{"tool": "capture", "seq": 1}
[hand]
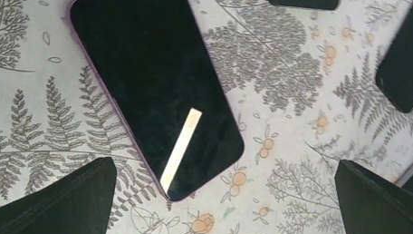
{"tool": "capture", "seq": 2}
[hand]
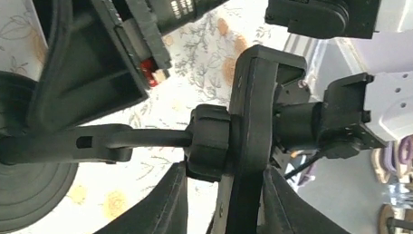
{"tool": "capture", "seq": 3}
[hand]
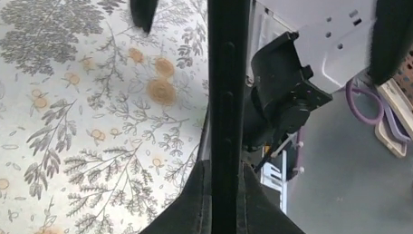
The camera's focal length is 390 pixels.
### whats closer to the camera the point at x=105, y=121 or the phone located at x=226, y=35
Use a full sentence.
Of the point at x=105, y=121 and the phone located at x=226, y=35, the one in front from the camera's view is the phone located at x=226, y=35.

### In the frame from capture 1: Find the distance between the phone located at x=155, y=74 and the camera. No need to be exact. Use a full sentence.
The estimated depth of the phone located at x=155, y=74 from the camera is 24 centimetres.

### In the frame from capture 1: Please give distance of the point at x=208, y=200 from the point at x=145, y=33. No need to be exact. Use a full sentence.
The distance separating the point at x=208, y=200 and the point at x=145, y=33 is roughly 13 centimetres.

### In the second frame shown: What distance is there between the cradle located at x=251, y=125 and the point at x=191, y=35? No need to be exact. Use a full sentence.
The point at x=191, y=35 lies at a distance from the cradle located at x=251, y=125 of about 31 centimetres.

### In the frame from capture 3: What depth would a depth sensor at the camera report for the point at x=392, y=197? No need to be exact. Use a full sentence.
Relative to the camera, the point at x=392, y=197 sits at a depth of 64 centimetres.

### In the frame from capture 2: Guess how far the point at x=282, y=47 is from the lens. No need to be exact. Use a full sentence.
From the lens, the point at x=282, y=47 is about 57 centimetres away.

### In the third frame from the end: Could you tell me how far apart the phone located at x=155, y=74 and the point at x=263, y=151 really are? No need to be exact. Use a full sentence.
Going straight from the phone located at x=155, y=74 to the point at x=263, y=151 covers 12 centimetres.

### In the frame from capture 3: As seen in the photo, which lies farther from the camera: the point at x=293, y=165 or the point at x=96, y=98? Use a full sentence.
Between the point at x=293, y=165 and the point at x=96, y=98, the more distant from the lens is the point at x=293, y=165.

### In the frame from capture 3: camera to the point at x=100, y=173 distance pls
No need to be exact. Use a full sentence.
Looking through the camera, the point at x=100, y=173 is about 38 centimetres away.

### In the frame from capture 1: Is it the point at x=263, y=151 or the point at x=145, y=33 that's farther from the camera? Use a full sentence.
Between the point at x=263, y=151 and the point at x=145, y=33, the object deeper in the scene is the point at x=263, y=151.

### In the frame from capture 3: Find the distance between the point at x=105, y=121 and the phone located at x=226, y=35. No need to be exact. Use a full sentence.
The actual distance between the point at x=105, y=121 and the phone located at x=226, y=35 is close to 36 centimetres.

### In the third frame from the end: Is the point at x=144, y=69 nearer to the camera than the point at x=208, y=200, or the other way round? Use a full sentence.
Depth-wise, of the point at x=208, y=200 and the point at x=144, y=69, the nearer is the point at x=144, y=69.

